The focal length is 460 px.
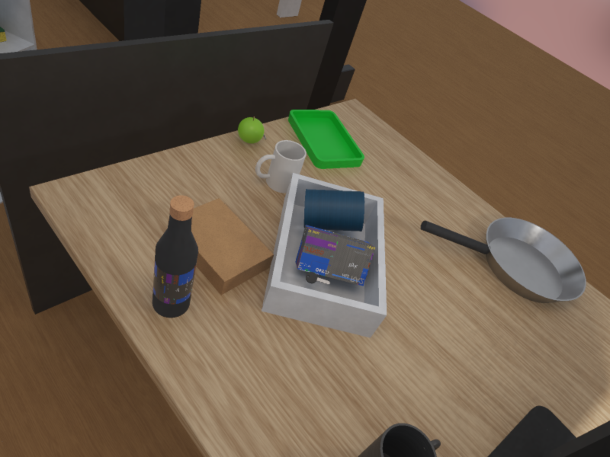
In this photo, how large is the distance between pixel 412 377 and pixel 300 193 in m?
0.43

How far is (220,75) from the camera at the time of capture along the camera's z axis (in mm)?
1212

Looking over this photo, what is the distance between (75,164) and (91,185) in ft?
0.87

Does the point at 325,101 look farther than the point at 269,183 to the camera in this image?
Yes

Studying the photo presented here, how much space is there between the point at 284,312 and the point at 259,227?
0.21m

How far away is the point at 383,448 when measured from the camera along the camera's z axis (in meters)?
0.67

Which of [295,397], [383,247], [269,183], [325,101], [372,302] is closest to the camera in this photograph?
[295,397]

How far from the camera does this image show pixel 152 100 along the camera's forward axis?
112.0 cm

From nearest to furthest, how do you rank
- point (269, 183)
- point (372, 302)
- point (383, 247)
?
point (372, 302) < point (383, 247) < point (269, 183)

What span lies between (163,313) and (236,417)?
0.20m

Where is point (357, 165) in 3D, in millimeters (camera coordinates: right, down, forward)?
(132, -159, 1153)

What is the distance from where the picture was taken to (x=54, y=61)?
0.90 m

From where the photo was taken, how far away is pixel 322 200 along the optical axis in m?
0.87

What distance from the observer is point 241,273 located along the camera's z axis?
788 millimetres

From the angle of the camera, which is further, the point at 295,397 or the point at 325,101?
the point at 325,101

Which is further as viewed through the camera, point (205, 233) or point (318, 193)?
point (318, 193)

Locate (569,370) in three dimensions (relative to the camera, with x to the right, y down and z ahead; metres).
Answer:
(0.514, 0.276, 0.888)

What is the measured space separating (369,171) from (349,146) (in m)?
0.10

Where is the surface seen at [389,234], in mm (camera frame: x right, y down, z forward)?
(187, 13, 1017)

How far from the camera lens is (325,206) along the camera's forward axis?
2.850ft

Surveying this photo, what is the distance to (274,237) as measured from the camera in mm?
917

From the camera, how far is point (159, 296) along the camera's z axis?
70.0 centimetres

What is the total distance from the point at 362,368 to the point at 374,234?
0.883ft
